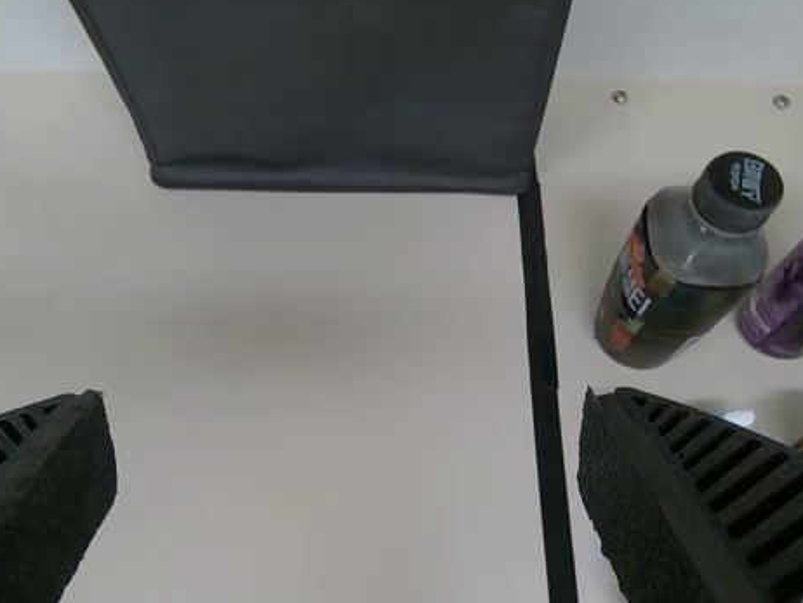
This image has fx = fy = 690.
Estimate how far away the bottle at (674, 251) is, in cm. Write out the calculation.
Real size ≈ 7.1 cm
Opposite edges: (634, 230), (748, 290)
Size in the image = √((748 - 634)² + (290 - 230)²) = 129 px
Distance = focal length · real size / size in the image = 690 · 7.1 / 129 = 38.0 cm
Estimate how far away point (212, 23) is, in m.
0.408
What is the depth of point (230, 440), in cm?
45.6
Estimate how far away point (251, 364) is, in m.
0.480
